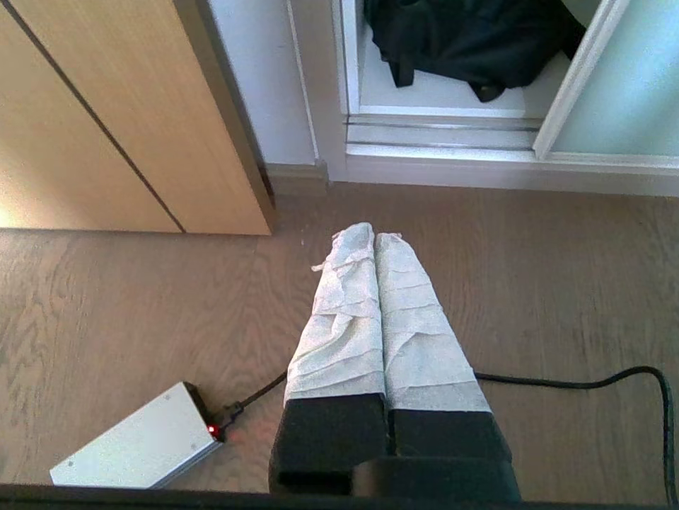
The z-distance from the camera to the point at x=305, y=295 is 76.8 cm.
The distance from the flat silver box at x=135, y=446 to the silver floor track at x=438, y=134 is 69.3 cm.
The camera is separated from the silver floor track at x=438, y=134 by 82.0 cm.
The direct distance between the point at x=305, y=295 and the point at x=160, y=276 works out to 26.3 cm.
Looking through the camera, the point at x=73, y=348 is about 74.7 cm away.
